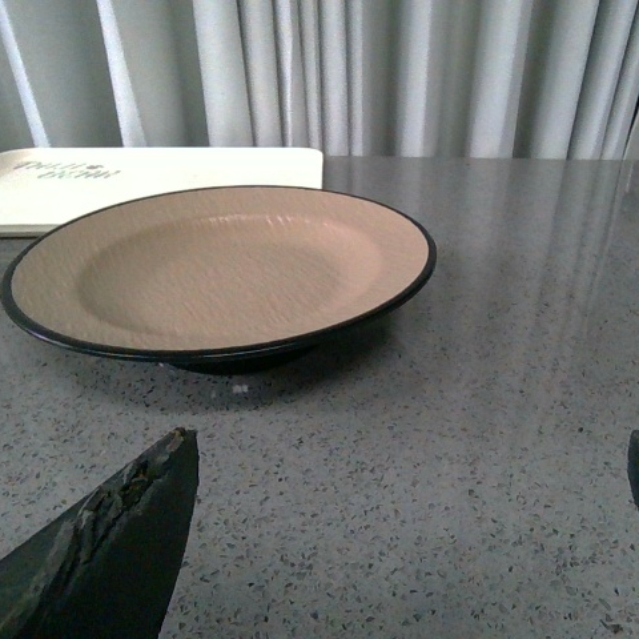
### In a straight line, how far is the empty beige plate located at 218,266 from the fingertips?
It measures 10.1 in.

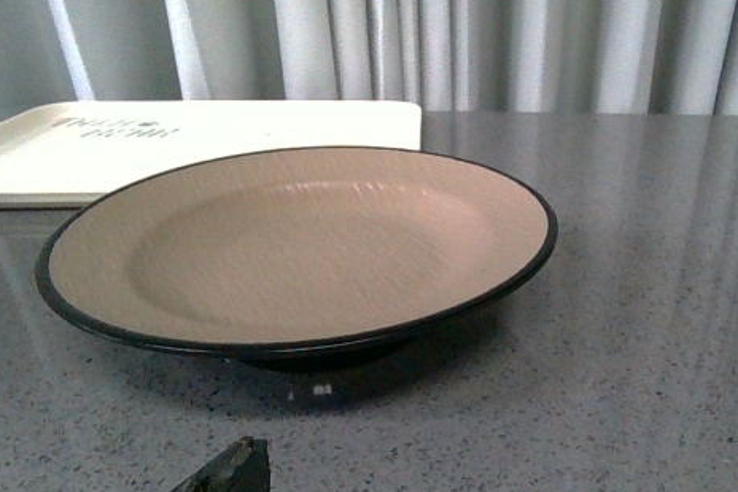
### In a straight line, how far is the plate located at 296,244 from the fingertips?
It measures 10.0 in.

